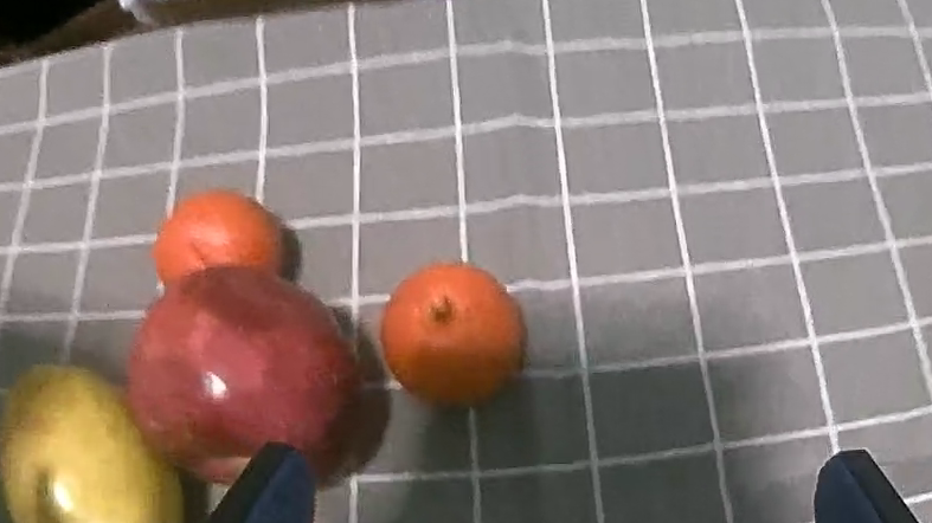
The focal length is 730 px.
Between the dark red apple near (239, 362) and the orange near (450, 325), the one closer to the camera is the dark red apple.
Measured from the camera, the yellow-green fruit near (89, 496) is 17.0 centimeters away.
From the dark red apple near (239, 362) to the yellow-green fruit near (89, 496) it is 6.6 centimeters.
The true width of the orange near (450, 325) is 4.4 centimeters.
